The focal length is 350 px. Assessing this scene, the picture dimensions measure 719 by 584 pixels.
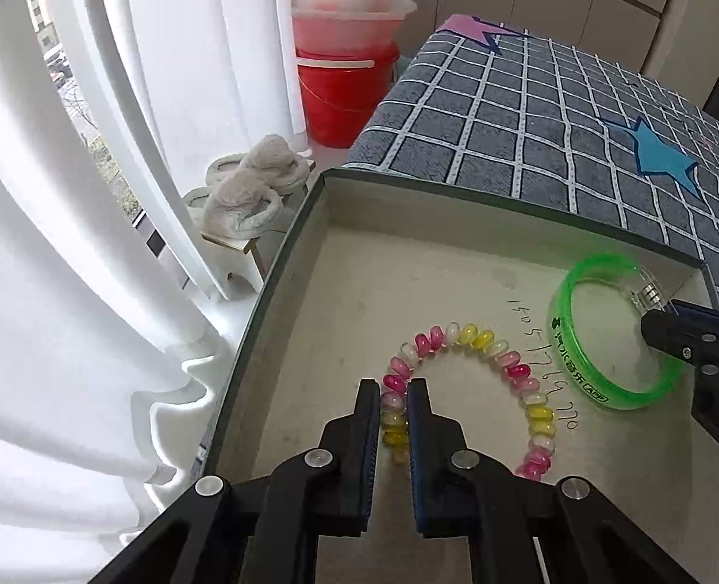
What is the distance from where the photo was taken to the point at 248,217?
0.63m

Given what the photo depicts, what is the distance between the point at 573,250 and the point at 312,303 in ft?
0.41

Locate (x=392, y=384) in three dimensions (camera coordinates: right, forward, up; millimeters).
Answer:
(12, 127, -34)

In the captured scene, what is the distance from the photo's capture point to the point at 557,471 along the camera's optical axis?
109 mm

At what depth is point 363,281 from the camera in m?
0.16

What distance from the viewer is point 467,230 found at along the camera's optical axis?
0.515ft

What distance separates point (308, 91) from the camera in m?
0.90

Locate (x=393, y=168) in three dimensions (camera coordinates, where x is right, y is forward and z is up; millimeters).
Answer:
(19, 202, 73)

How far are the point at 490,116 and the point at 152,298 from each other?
551 millimetres

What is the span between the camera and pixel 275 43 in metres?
0.65

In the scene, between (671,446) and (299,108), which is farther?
(299,108)

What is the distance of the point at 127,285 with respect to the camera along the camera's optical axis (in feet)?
1.52

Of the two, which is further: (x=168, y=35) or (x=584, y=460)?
(x=168, y=35)

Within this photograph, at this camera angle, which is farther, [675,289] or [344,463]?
[675,289]

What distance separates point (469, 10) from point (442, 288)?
4.716ft

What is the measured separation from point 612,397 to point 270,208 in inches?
25.13

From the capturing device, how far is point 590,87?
294 mm
